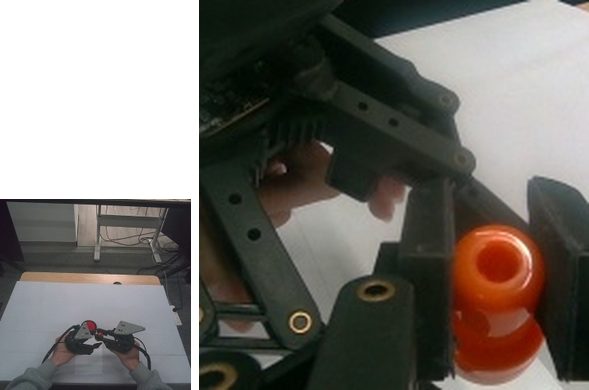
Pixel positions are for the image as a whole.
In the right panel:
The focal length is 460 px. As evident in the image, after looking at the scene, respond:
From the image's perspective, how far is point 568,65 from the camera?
1.362 feet

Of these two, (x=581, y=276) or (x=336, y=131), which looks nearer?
(x=581, y=276)

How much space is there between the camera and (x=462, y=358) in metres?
0.092

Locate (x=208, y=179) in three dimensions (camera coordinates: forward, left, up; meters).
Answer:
(0.122, 0.046, 0.004)

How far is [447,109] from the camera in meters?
0.160

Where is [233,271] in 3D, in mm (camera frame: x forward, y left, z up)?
(121, 39, -19)

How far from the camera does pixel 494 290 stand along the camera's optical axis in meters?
0.085

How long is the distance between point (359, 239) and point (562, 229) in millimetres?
205

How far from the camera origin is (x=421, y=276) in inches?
2.86

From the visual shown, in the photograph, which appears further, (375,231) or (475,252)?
(375,231)

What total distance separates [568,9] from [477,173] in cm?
33.8

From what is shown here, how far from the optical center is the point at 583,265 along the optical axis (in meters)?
0.070

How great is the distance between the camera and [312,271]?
0.261m

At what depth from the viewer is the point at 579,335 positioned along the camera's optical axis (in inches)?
2.88

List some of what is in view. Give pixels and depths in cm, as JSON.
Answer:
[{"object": "glossy orange stamp", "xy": [494, 305], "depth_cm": 8.4}]

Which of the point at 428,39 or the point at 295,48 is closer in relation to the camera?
the point at 295,48

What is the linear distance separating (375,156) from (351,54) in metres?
0.037

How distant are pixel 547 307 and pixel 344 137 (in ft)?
0.267
